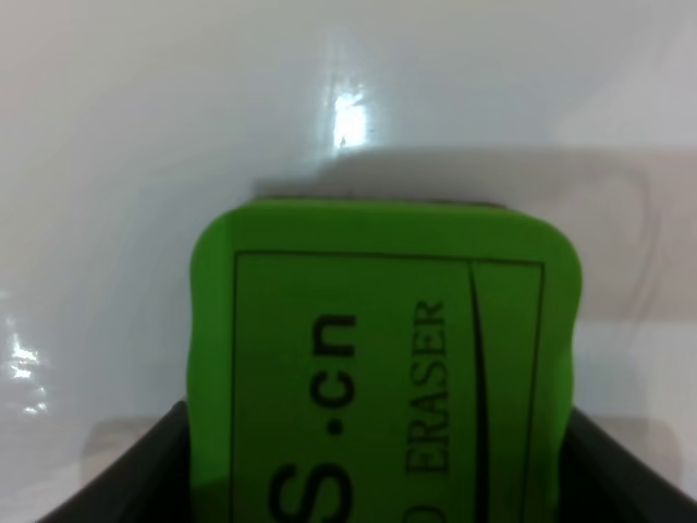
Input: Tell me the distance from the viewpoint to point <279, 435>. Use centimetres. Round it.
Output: 9 cm.
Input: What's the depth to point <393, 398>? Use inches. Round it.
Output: 3 in.
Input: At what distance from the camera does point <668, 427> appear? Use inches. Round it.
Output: 5 in.
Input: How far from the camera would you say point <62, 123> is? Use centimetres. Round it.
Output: 10 cm.
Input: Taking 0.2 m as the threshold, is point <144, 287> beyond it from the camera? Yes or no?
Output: No.
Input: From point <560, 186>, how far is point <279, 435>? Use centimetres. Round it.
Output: 6 cm.
